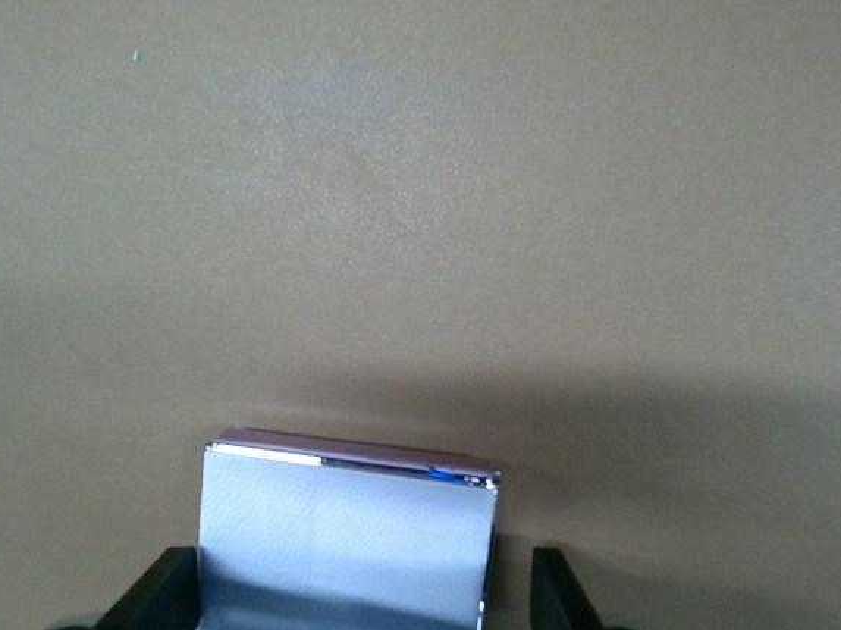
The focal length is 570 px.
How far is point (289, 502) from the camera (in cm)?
14.0
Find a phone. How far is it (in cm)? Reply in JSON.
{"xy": [344, 551], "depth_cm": 14.0}
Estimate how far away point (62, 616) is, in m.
0.169
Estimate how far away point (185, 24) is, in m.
0.149
